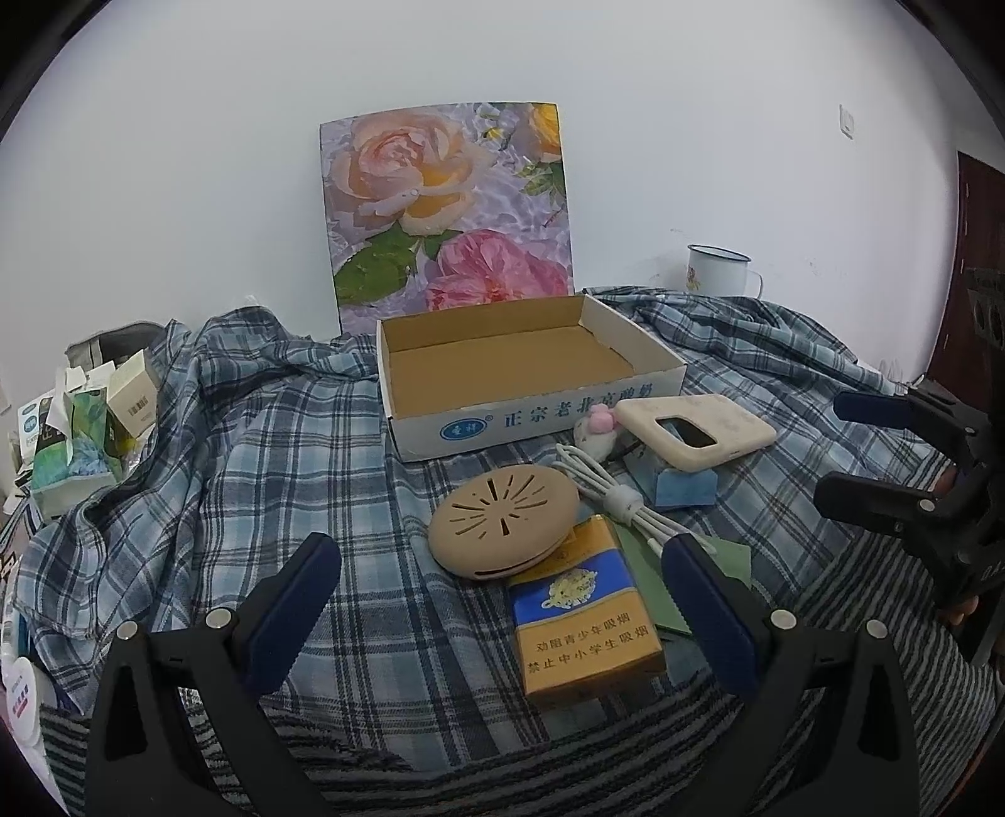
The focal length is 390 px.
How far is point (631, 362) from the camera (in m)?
0.365
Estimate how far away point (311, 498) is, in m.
0.237
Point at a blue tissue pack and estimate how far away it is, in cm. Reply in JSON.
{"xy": [681, 487], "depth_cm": 20.3}
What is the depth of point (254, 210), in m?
0.353
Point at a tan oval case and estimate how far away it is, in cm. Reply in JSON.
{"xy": [502, 528], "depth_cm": 18.0}
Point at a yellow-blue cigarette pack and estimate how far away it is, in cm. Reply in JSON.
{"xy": [584, 619], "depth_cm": 13.3}
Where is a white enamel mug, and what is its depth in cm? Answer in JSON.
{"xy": [722, 270], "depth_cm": 46.6}
